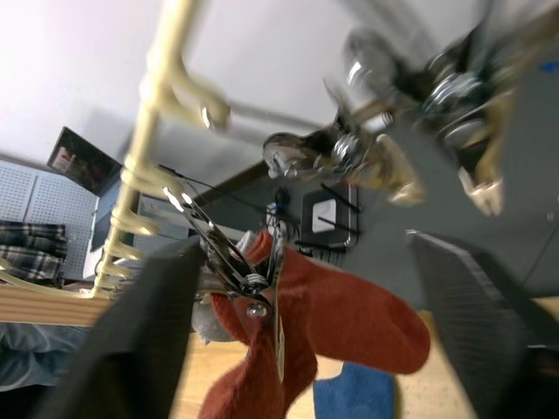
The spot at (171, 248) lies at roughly 9 cm from the camera.
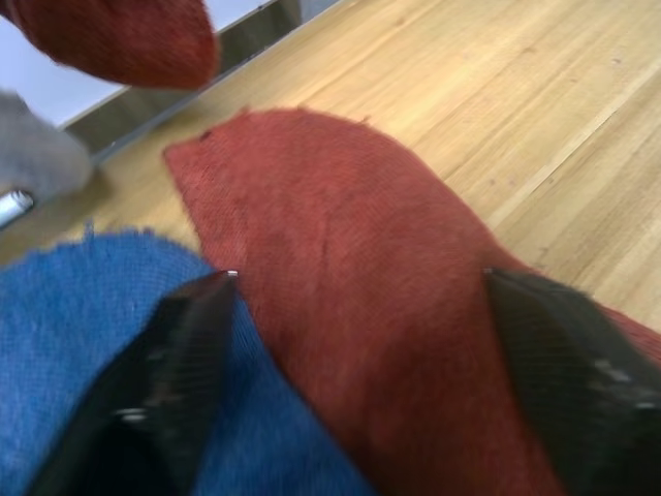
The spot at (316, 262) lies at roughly 10 cm from the camera.
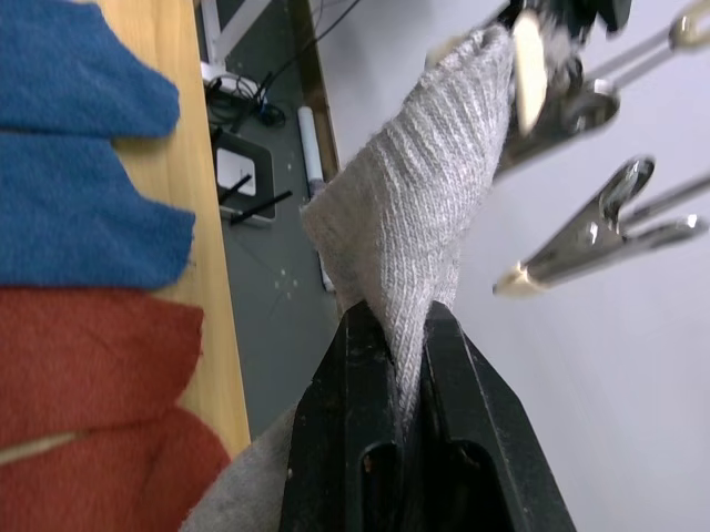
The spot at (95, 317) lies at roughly 21 cm from the camera.
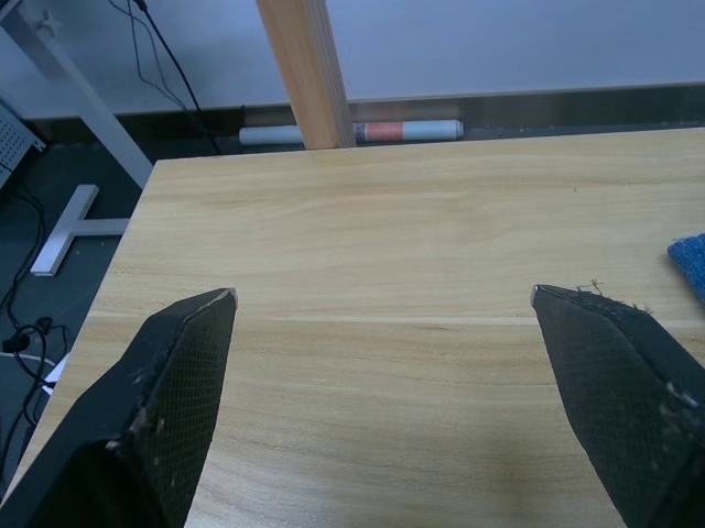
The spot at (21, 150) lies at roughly 134 cm from the camera.
